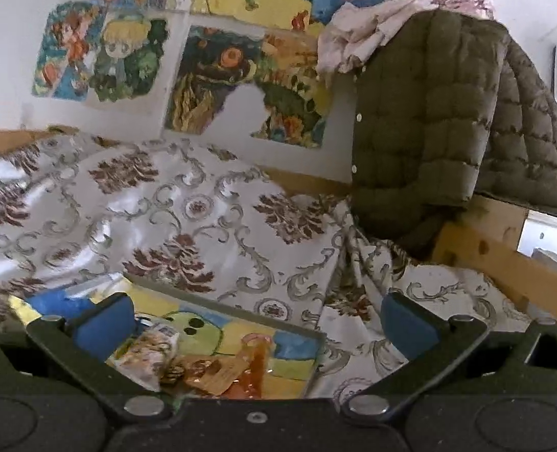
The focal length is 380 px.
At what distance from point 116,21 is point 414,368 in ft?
4.66

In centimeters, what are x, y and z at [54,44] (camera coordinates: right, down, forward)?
(-82.4, -66.6, 111.5)

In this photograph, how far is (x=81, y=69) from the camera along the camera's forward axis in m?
1.15

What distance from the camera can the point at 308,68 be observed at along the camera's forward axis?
1.21 m

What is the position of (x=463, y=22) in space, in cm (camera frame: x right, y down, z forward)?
(49.6, -52.4, 81.6)

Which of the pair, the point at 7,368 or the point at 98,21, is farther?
the point at 98,21

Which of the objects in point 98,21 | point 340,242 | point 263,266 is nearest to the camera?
point 263,266

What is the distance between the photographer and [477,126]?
2.284 feet

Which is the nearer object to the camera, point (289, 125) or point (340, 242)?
point (340, 242)

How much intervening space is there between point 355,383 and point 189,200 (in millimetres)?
528

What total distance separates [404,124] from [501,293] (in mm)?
487

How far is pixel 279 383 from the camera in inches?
17.15

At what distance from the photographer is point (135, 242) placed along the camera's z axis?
68.5 centimetres

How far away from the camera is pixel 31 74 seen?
44.57 inches

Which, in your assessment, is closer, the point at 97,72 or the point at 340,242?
the point at 340,242

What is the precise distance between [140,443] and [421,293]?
613 millimetres

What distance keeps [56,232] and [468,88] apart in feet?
2.92

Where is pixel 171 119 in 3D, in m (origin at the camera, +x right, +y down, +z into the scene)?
(-0.359, -0.359, 1.216)

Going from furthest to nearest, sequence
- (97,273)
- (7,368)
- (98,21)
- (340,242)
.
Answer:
(98,21) → (340,242) → (97,273) → (7,368)

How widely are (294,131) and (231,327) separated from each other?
85.8 centimetres

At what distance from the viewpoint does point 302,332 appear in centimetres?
53.0

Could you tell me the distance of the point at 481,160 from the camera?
695 millimetres

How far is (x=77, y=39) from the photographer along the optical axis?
3.675ft
